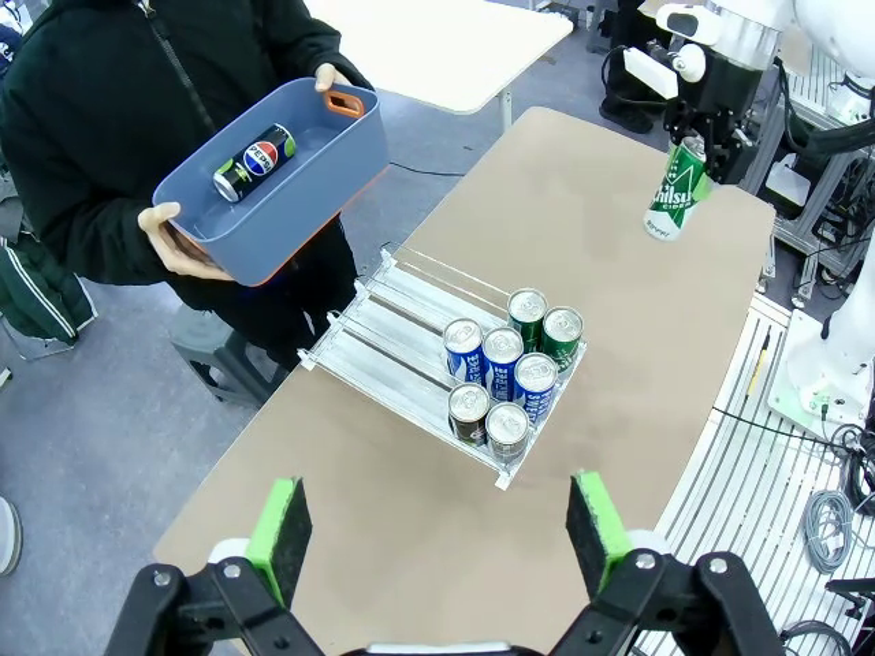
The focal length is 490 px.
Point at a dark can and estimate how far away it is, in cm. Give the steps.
Location: (469, 399)
Endpoints: (449, 414), (487, 414)
Size in the image = 487 − 449 = 38 px
Actual size ≈ 4.6 cm
Distance = focal length × actual size / size in the image = 490 × 4.6 / 38 = 59.3 cm
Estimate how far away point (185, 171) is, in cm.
56.5
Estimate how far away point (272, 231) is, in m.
0.548
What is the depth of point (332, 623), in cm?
58.3
